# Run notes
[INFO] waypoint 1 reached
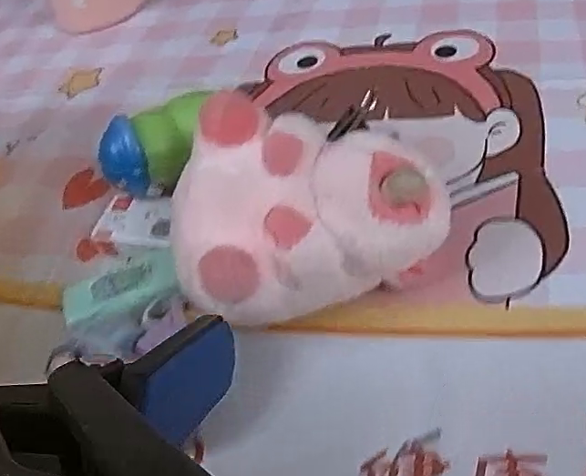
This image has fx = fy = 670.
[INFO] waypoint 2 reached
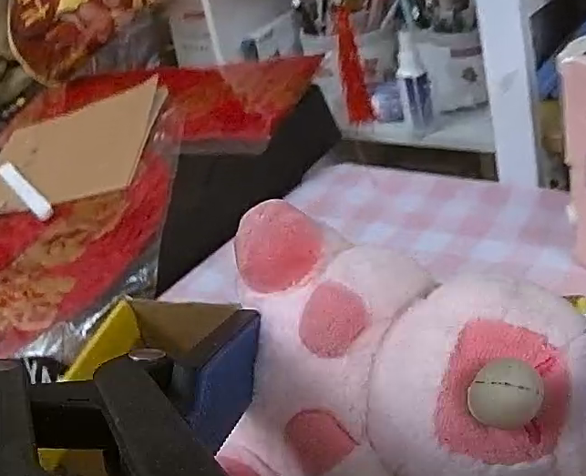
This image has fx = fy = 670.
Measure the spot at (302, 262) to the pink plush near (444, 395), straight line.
The distance of the spot at (302, 262) from the pink plush near (444, 395) is about 43 millimetres.
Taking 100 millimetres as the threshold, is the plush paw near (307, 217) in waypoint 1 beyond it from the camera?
yes
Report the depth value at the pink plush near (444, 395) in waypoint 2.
The depth at the pink plush near (444, 395) in waypoint 2 is 115 millimetres.
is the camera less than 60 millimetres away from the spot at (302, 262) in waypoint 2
no
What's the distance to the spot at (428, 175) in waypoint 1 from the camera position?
Measured from the camera, the spot at (428, 175) in waypoint 1 is 242 millimetres away.
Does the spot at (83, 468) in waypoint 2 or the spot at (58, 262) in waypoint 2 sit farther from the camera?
Seen from the camera, of the spot at (83, 468) in waypoint 2 and the spot at (58, 262) in waypoint 2 the further one is the spot at (58, 262) in waypoint 2.
